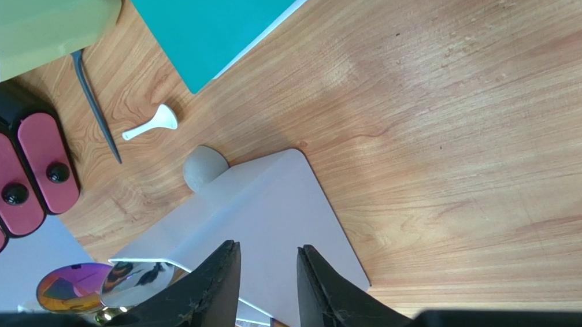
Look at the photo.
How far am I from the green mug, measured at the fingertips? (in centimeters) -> 22.0
